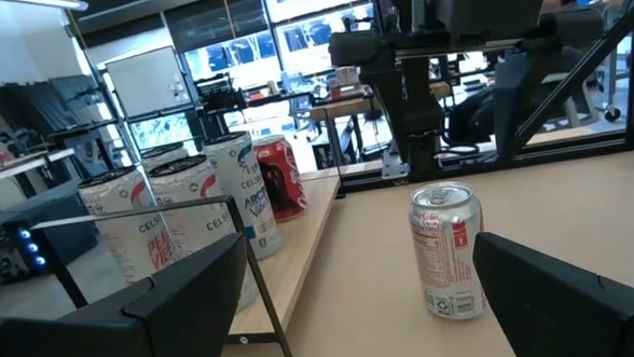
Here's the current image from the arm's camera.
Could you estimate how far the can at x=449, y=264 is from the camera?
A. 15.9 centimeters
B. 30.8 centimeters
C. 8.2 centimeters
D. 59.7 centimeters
B.
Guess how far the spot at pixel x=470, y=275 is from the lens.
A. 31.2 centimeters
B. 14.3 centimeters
A.
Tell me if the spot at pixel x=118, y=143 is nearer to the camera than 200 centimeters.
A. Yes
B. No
B.
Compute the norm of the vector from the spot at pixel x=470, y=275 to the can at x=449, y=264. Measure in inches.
1.0 inches
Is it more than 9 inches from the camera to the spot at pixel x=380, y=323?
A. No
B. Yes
B.
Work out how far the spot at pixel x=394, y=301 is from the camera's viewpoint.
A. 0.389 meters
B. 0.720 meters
A.
